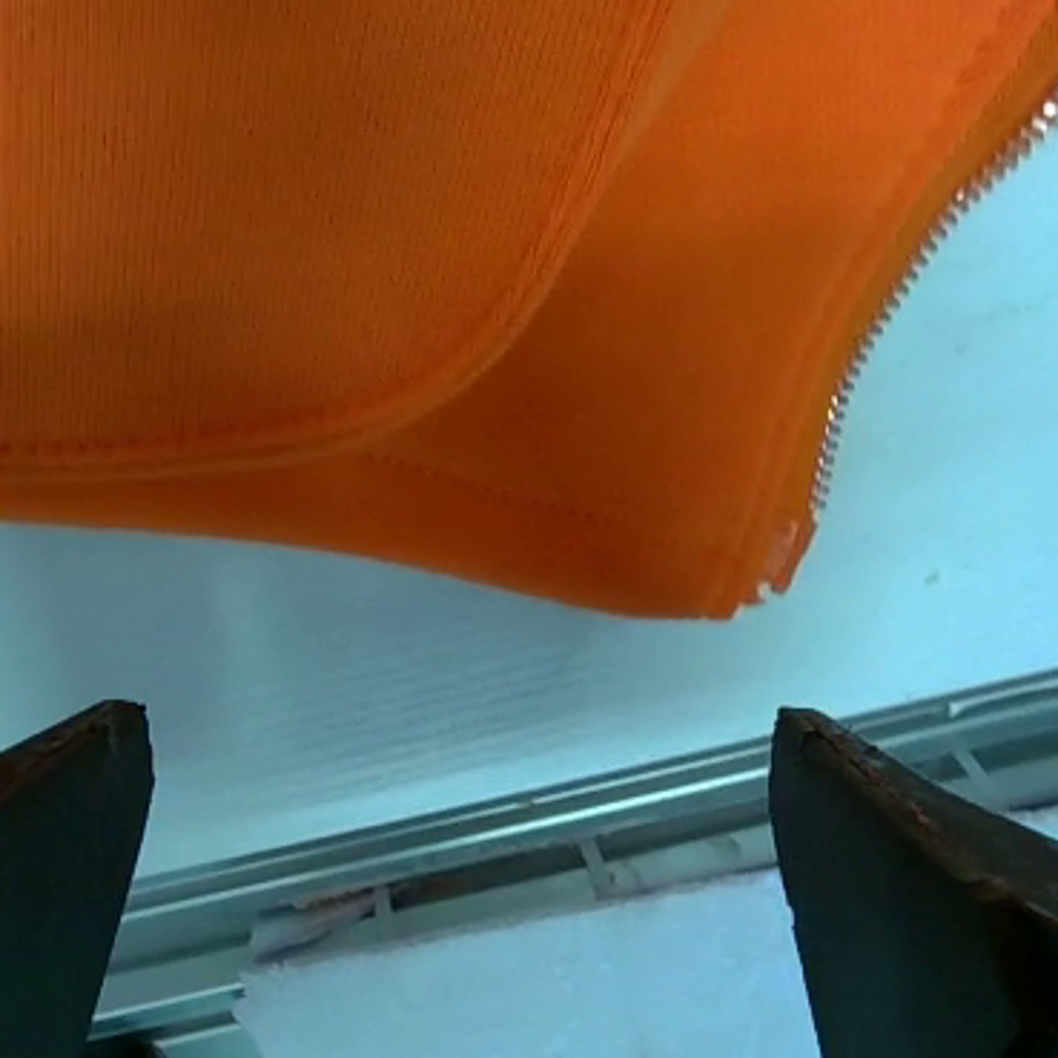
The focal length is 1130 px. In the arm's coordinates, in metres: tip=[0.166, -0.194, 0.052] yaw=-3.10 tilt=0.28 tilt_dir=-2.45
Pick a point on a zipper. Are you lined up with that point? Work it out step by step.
Zipper: pixel (984, 179)
Spot straight below the gripper: (416, 587)
Gap right in the picture ≈ 0.078 m
Gap up in the picture ≈ 0.056 m
Picture right, in the arm's axes = (cos(yaw), sin(yaw)) = (cos(-3.10), sin(-3.10)) = (-0.999, -0.042)
Picture up, in the arm's axes = (-sin(yaw), cos(yaw)) = (0.042, -0.999)
Move = gap right × picture right + gap up × picture up = 0.078 × (-0.999, -0.042) + 0.056 × (0.042, -0.999) = (-0.076, -0.059) m
Goal = tip + move = (0.166, -0.194) + (-0.076, -0.059) = (0.090, -0.253) m
Length of the move = √((-0.076)² + (-0.059)²) = 0.096 m
Lined up (within 0.02 m)? 0.096 ≥ 0.02, so no
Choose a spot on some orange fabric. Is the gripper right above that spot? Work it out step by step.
Orange fabric: pixel (468, 245)
Spot straight below the gripper: (416, 587)
Gap right in the picture ≈ 0.005 m
Gap up in the picture ≈ 0.063 m
Picture right, in the arm's axes = (cos(yaw), sin(yaw)) = (cos(-3.10), sin(-3.10)) = (-0.999, -0.042)
Picture up, in the arm's axes = (-sin(yaw), cos(yaw)) = (0.042, -0.999)
Move = gap right × picture right + gap up × picture up = 0.005 × (-0.999, -0.042) + 0.063 × (0.042, -0.999) = (-0.002, -0.063) m
Goal = tip + move = (0.166, -0.194) + (-0.002, -0.063) = (0.164, -0.257) m
Length of the move = √((-0.002)² + (-0.063)²) = 0.063 m
Lined up (within 0.02 m)? 0.063 ≥ 0.02, so no
